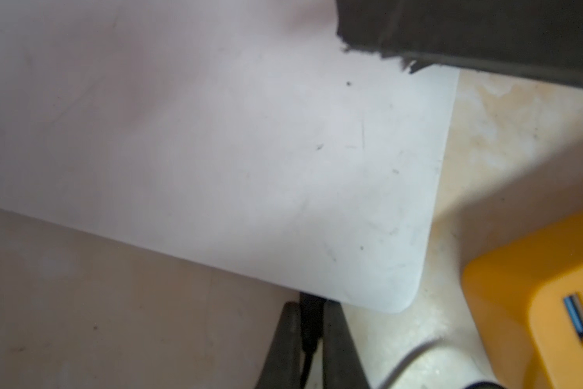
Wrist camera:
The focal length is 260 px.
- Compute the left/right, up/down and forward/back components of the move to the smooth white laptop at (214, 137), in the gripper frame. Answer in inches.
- 1.3 in left, 2.2 in up, 0.9 in forward
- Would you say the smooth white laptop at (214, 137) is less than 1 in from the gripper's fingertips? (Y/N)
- N
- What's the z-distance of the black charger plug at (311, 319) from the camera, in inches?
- 3.7 in
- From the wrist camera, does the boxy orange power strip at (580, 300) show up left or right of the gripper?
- right
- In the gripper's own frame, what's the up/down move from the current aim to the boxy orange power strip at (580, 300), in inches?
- 0.9 in up
